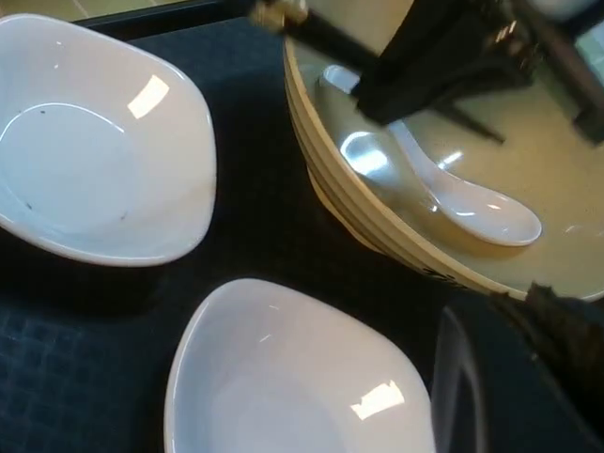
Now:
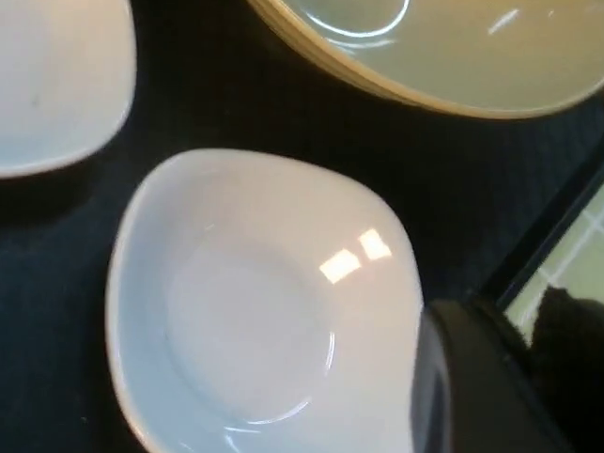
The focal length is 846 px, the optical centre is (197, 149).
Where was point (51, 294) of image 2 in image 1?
[112, 380]
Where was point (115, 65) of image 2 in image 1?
[198, 197]
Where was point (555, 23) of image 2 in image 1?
[567, 243]
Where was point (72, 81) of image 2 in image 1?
[159, 205]
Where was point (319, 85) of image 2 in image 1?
[358, 260]
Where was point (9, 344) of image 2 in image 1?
[71, 414]
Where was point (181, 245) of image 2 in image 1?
[230, 362]
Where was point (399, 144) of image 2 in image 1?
[423, 325]
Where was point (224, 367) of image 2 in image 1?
out of view
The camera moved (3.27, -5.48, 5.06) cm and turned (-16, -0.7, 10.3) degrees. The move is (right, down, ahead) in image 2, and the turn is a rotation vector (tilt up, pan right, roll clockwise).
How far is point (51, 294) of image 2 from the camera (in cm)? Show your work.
In image 1: (112, 380)
Lens distortion: small
Without the rotation = (112, 380) rotated by (16, 0.7, -10.3) degrees = (146, 149)
Disparity in y = 149 - 294 = -145 px
Pixels from centre = 149 - 149 = 0 px
Depth = (focal length * move down - pixels from centre * move ahead) / disparity = (846 * (-5.48) - 0 * 5.06) / (-145) = (-4636.08 - 0) / (-145) = -4636.08 / (-145) = 32.0 cm
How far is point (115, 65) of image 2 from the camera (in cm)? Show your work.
In image 1: (198, 197)
Lens distortion: small
Without the rotation = (198, 197) rotated by (16, 0.7, -10.3) degrees = (196, -43)
Disparity in y = -43 - 65 = -108 px
Pixels from centre = -43 - 149 = -192 px
Depth = (focal length * move down - pixels from centre * move ahead) / disparity = (846 * (-5.48) - (-192) * 5.06) / (-108) = (-4636.08 - (-971.52)) / (-108) = -3664.56 / (-108) = 33.9 cm
